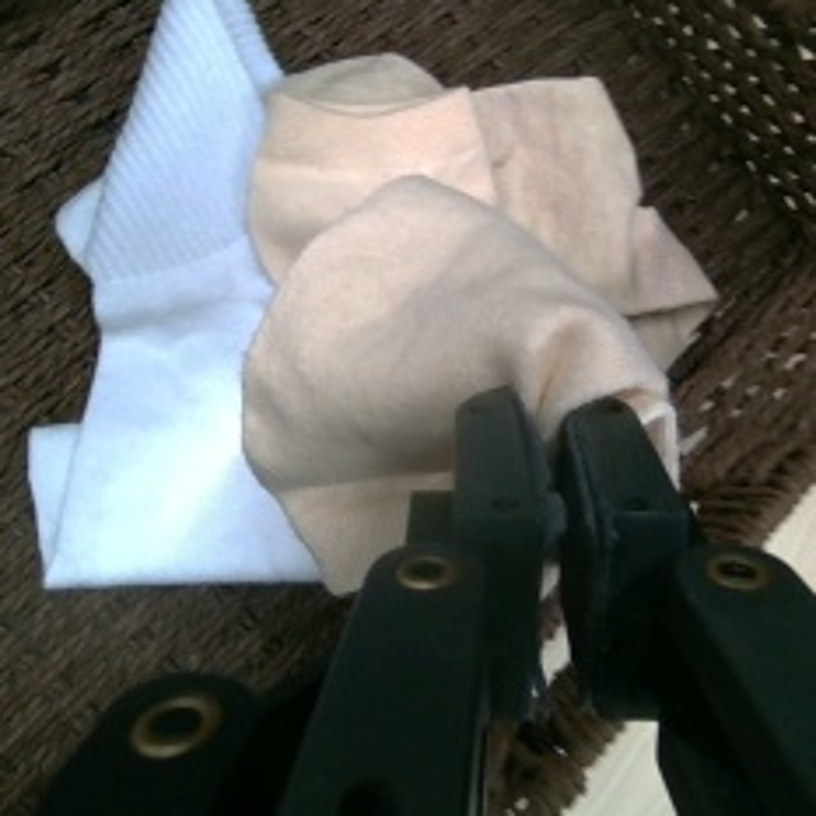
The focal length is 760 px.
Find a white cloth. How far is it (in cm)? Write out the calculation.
Pixel: (159, 516)
Edge pixels: (139, 85), (177, 584)
Span in the image = √((177 - 139)² + (584 - 85)²) = 500 px
Physical span ≈ 14.6 cm
Distance = focal length × physical span / span in the image = 760 × 14.6 / 500 = 22.2 cm
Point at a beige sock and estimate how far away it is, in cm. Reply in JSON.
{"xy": [432, 309], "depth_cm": 14.3}
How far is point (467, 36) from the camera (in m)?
0.285
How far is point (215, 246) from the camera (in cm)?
23.0
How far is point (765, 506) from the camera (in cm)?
19.1
